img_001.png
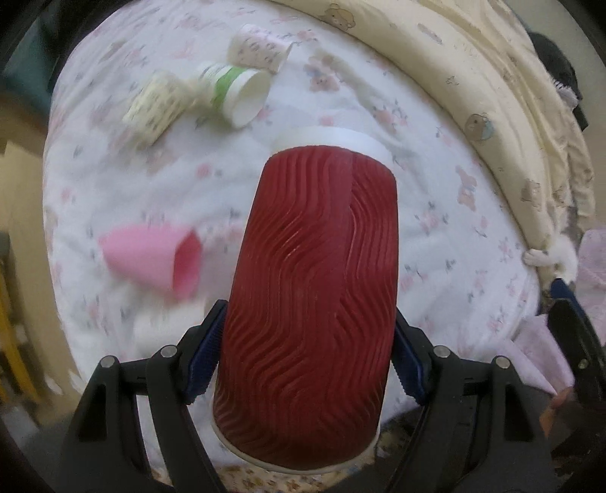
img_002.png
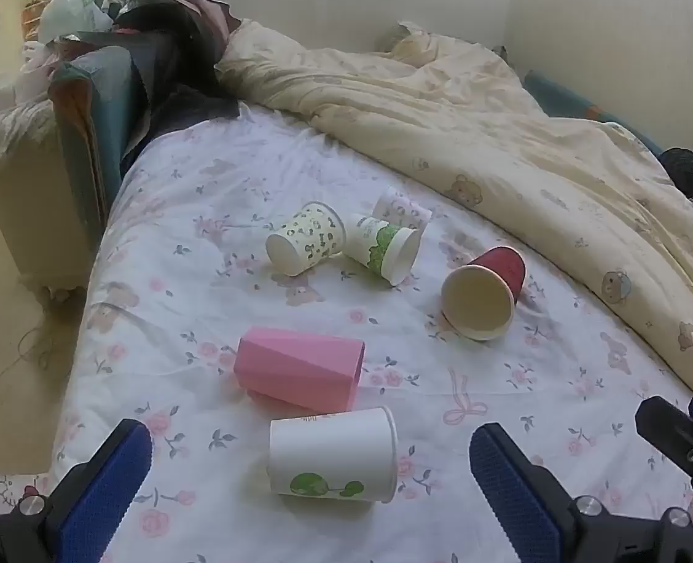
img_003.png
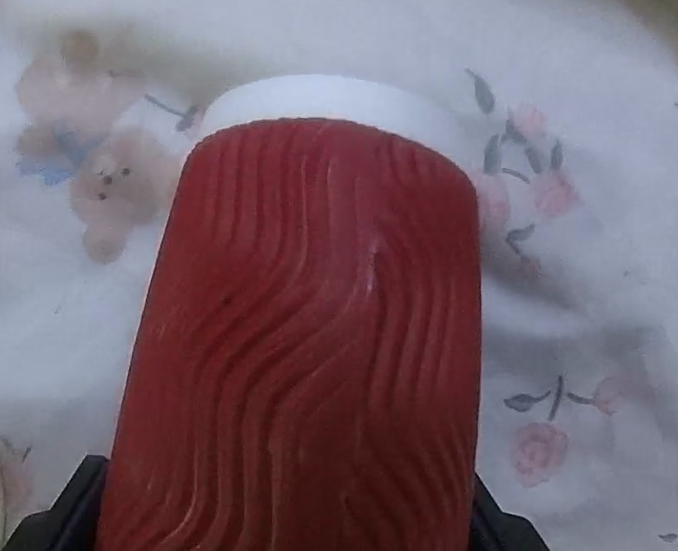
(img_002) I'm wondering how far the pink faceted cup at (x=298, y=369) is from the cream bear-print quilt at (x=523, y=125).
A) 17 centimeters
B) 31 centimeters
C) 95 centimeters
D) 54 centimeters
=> C
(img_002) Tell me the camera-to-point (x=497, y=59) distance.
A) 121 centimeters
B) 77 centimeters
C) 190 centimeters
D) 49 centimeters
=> A
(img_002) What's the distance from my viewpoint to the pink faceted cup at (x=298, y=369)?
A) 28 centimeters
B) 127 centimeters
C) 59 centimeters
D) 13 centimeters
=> A
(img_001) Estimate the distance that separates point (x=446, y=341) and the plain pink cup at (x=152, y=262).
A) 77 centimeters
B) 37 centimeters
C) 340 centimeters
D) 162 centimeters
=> B
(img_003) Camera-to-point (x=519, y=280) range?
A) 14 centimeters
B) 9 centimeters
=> A
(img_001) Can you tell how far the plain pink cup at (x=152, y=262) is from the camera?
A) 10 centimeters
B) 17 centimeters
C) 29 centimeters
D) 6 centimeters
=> B
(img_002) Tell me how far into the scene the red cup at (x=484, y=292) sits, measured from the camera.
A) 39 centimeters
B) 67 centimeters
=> A
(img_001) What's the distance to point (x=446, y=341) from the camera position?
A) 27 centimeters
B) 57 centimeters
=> A
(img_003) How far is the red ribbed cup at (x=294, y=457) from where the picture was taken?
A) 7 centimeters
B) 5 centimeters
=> A
